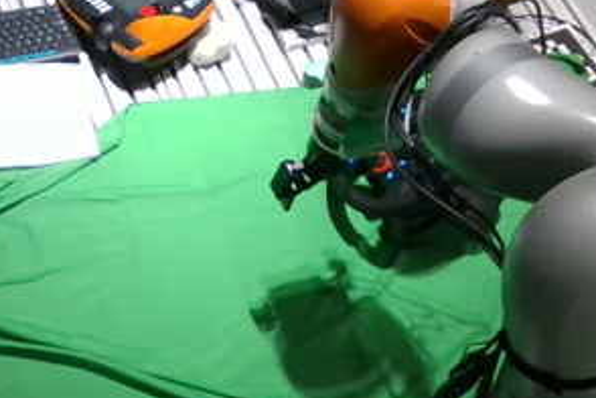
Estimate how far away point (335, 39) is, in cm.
102.6
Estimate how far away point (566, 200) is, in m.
0.723
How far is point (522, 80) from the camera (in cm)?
82.3
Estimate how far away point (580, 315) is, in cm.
71.5
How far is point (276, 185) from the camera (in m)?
1.273
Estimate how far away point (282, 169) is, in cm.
124.3
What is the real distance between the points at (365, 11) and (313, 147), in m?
0.273
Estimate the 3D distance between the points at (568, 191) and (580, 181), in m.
0.016
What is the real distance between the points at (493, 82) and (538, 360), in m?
0.253
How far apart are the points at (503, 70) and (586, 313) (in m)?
0.251
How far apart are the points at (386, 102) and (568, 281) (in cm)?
43.0
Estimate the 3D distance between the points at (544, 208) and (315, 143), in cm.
50.2
